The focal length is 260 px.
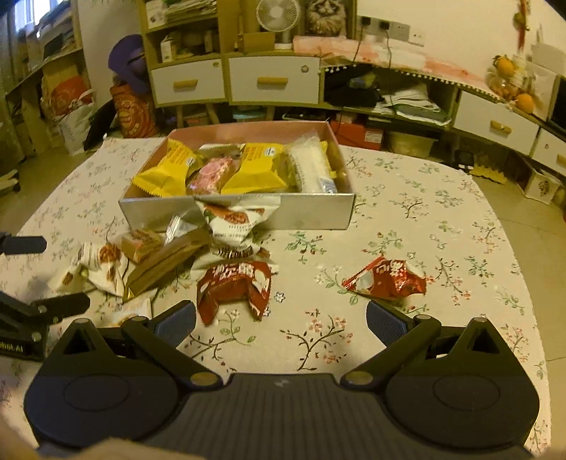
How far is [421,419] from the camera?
3.8 centimetres

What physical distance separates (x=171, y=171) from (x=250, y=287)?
0.188 meters

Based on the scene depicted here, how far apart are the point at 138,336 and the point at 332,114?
3.679 feet

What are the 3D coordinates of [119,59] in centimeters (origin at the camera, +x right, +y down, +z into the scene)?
(-79.3, -88.7, 87.7)

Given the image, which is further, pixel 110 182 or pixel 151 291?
pixel 110 182

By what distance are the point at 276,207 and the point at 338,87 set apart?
0.878 meters

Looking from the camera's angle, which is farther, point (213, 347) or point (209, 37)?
point (209, 37)

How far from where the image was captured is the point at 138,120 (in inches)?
46.52

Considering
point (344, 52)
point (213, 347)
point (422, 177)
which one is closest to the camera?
point (213, 347)

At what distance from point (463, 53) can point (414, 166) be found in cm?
110.6

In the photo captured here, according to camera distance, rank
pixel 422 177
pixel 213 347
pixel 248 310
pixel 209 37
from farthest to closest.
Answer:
pixel 209 37 > pixel 422 177 > pixel 248 310 > pixel 213 347

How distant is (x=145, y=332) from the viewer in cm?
7.5

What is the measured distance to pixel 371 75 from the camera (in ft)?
2.637

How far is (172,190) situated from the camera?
0.971ft

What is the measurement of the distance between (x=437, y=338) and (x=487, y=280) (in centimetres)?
22.9

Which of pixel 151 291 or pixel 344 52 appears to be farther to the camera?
pixel 344 52

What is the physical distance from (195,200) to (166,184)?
74 millimetres

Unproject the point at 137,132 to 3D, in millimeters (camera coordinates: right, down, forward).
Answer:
(-806, -608, 1227)

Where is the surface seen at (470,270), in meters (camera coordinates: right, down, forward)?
(0.210, 0.033, 0.236)

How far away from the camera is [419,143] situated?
0.993m

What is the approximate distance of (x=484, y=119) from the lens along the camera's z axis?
752 millimetres

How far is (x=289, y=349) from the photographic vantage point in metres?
0.190

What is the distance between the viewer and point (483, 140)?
82.1cm
